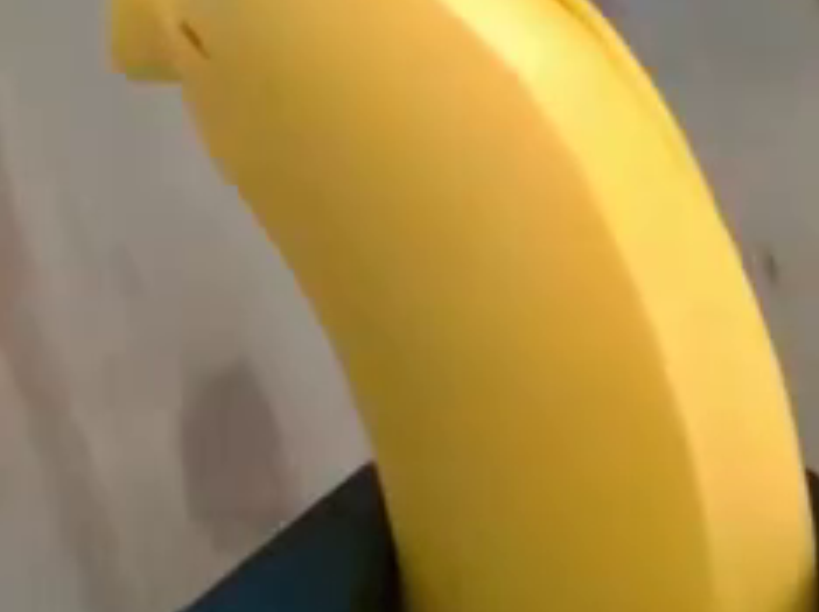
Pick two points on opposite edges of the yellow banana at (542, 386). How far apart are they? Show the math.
Real span ≈ 3.1 cm
Edge pixels: (378, 458), (750, 296)
Apparent span = √((750 − 378)² + (458 − 296)²) = 406 px
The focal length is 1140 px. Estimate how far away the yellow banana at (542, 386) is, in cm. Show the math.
Distance from the camera = focal length × real span ÷ apparent span = 1140 × 3.1 ÷ 406 = 8.7 cm
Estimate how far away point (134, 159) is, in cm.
19.3
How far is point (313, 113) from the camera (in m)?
0.08
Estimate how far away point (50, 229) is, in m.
0.19
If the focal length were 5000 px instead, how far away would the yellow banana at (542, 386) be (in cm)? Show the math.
Distance from the camera = focal length × real span ÷ apparent span = 5000 × 3.1 ÷ 406 = 38.2 cm
